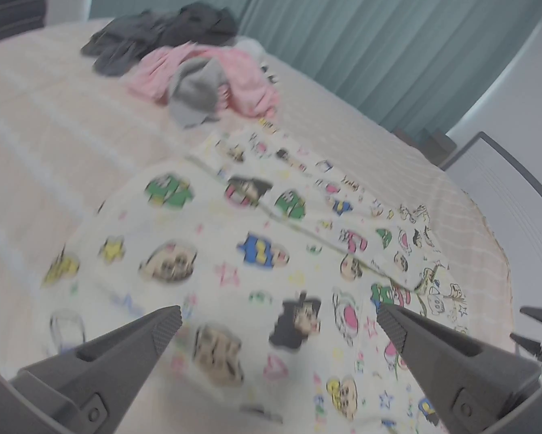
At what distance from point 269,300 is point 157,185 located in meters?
0.16

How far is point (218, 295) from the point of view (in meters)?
0.17

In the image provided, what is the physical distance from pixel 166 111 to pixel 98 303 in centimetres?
29.6

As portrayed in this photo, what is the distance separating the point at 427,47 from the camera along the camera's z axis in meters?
0.91

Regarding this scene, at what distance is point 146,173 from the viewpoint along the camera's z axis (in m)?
0.21

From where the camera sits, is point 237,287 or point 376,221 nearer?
point 237,287

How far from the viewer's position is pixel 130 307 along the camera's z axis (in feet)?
0.45

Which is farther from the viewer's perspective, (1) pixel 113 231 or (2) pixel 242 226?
(2) pixel 242 226

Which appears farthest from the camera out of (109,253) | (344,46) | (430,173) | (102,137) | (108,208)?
(344,46)

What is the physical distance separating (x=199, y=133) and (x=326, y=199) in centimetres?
23.1

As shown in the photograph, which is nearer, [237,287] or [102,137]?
[237,287]

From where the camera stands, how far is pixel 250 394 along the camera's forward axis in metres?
0.14

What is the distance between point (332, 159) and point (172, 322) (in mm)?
453

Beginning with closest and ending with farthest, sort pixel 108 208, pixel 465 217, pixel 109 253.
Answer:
1. pixel 109 253
2. pixel 108 208
3. pixel 465 217

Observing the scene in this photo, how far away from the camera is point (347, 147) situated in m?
0.57

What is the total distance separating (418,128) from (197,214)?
1857 mm

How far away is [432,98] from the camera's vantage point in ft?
3.77

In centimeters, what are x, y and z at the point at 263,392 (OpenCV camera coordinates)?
(-0.7, 14.5, 14.4)

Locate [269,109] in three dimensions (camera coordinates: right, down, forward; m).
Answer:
(-0.005, -0.247, 0.448)

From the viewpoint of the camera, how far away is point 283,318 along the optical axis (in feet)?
0.61

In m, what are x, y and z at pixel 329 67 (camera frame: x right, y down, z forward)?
(0.395, -1.022, 1.205)

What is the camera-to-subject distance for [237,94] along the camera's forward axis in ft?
1.17

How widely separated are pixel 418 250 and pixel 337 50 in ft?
4.56
